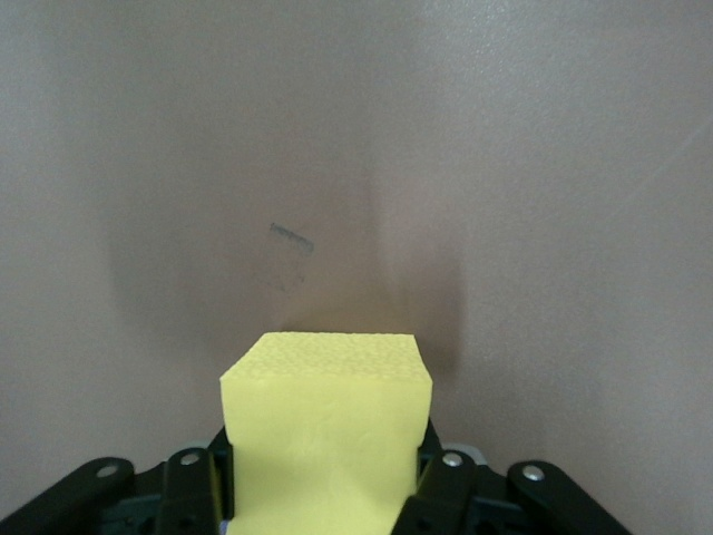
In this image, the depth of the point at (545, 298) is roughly 16.9 centimetres.
